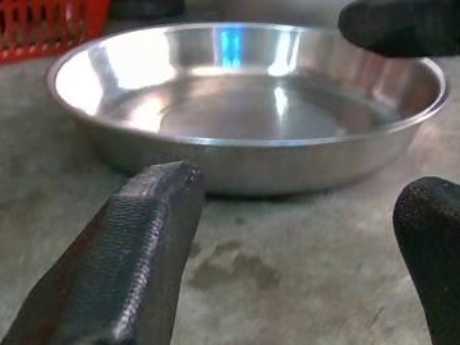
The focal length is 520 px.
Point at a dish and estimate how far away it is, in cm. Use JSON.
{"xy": [237, 104], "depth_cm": 29.1}
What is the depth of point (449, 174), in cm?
23.2
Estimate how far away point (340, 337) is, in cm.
14.2
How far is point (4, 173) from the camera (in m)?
0.222
